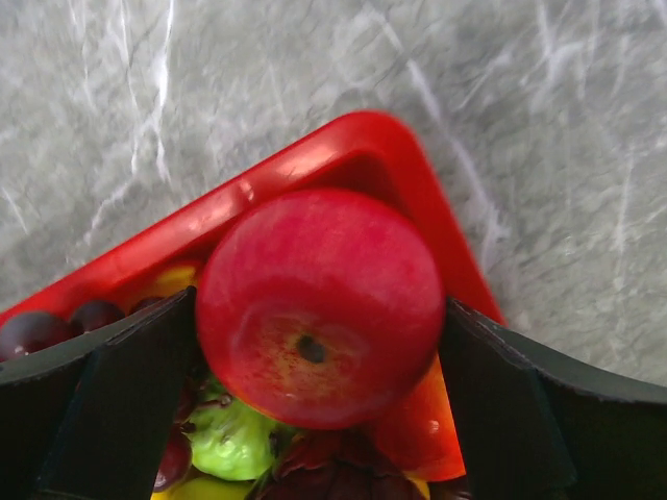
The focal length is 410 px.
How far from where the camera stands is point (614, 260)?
0.715ft

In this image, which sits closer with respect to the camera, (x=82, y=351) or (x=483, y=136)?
(x=82, y=351)

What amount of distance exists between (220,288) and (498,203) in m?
0.157

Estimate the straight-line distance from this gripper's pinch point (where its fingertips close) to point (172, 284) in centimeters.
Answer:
6.9

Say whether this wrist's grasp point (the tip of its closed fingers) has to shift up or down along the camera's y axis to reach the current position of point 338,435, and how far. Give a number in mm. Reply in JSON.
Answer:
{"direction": "down", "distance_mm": 51}

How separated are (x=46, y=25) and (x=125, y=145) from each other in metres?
0.068

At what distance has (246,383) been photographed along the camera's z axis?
126mm

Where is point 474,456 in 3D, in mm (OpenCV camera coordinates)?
(37, 53, 106)

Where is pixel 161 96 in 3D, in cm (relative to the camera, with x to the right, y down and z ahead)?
(-8.9, -8.2, 21.1)

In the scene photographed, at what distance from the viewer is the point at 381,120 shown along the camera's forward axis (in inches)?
5.22

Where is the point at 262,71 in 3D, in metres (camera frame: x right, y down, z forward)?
(-0.035, -0.091, 0.205)

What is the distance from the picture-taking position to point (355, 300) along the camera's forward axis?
0.112 metres

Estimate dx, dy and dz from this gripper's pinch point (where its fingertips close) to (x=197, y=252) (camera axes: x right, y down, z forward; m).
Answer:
(-0.049, -0.018, 0.016)

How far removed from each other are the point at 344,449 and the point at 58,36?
24.0cm

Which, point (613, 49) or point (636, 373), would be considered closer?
point (613, 49)

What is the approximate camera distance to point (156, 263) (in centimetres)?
15.2

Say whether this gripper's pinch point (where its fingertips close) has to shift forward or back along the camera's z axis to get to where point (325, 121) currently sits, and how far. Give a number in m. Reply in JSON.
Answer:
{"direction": "forward", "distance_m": 0.060}

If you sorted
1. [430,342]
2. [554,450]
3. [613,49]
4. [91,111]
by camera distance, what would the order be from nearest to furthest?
[554,450], [430,342], [613,49], [91,111]

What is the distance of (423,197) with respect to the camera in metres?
0.138

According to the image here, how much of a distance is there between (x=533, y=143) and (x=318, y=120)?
0.110m

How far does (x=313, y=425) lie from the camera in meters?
0.131

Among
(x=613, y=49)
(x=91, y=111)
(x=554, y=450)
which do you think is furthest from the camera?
(x=91, y=111)

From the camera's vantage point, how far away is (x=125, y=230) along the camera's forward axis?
23.2 cm

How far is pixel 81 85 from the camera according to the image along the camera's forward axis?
213 millimetres

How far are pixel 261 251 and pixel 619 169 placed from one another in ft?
0.635

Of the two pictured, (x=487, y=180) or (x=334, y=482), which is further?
(x=487, y=180)

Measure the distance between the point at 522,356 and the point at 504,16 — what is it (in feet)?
0.572
